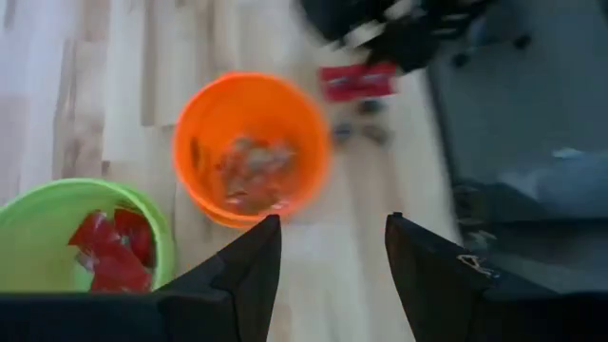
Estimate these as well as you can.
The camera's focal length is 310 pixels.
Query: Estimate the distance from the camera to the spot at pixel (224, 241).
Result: 37.1 cm
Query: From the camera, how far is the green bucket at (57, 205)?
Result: 28.3 cm
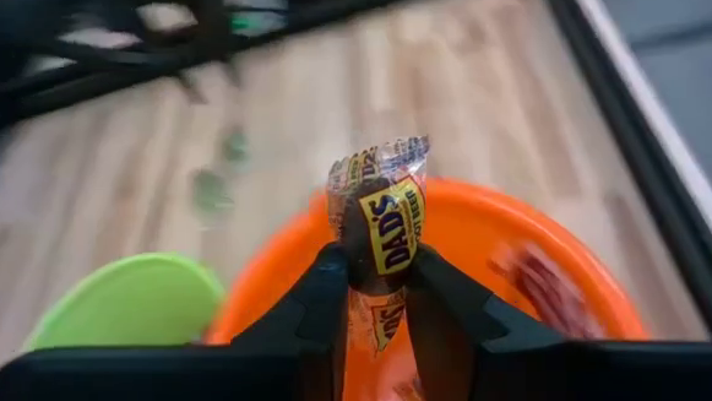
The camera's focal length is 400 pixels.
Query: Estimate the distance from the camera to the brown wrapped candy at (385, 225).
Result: 8.9 cm
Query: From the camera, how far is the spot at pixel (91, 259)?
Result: 40.3 cm
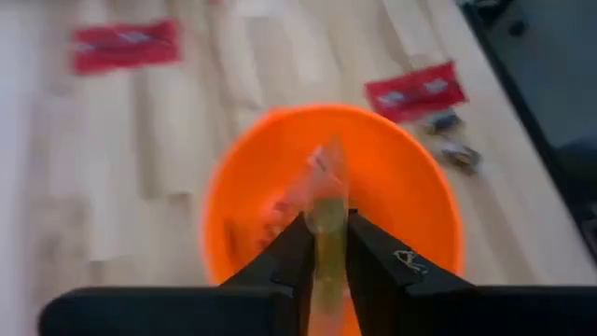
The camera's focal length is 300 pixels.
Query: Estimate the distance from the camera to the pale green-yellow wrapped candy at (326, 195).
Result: 10.0 cm
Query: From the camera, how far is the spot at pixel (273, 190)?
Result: 24.3 cm
